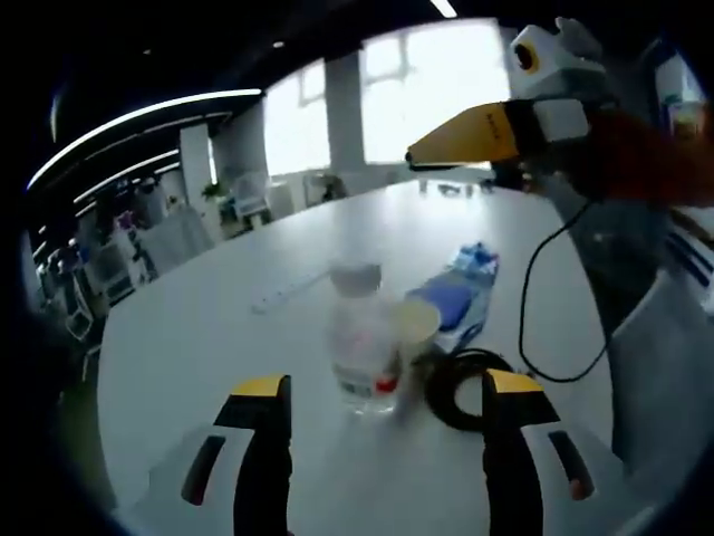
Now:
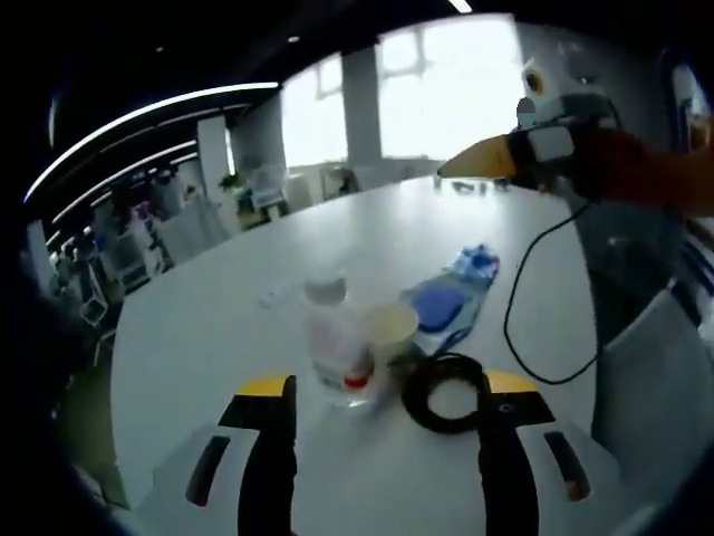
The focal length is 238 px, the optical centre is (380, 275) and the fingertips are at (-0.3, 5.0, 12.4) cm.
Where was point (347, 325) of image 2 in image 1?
[377, 321]
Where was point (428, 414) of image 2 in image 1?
[456, 413]
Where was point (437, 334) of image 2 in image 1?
[451, 332]
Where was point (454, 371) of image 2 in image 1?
[474, 368]
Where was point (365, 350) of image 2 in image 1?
[395, 348]
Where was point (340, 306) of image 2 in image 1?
[373, 298]
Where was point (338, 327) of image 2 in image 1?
[361, 325]
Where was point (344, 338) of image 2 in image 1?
[367, 337]
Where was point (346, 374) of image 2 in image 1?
[377, 377]
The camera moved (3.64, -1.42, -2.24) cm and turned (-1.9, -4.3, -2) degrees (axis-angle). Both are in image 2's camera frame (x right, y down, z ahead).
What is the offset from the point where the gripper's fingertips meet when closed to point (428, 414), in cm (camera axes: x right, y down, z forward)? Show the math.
Match in image 1: (456, 413)
Lens distortion: too large to triangulate
Estimated depth ≈ 23.1 cm
Right of the camera ≈ 5.4 cm
Down from the camera ≈ 15.7 cm
Offset = (right, down, depth) - fingertips = (5.4, 15.7, 23.1) - (-0.3, 5.0, 12.4) = (5.7, 10.7, 10.7) cm
Would the fingertips close on that exact spot? no
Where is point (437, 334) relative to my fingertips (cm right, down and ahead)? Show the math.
Match in image 1: (451, 332)
Lens distortion: small
With the camera's turn undone = (451, 332) rotated by (1.9, 4.3, 2) degrees = (468, 328)
Shift in x = 468 - 437 = 31 px
Pixels from centre = 468 - 380 = 88 px
Depth = (focal length * move right - pixels from centre * move ahead) / shift = (238 * 3.64 - 88 * (-2.24)) / 31 = (866.32 - (-197.12)) / 31 = 1063.44 / 31 = 34.3 cm
Right of the camera ≈ 8.7 cm
Down from the camera ≈ 8.8 cm
Offset = (right, down, depth) - fingertips = (8.7, 8.8, 34.3) - (-0.3, 5.0, 12.4) = (9.0, 3.8, 21.9) cm
Would the fingertips close on that exact spot? no
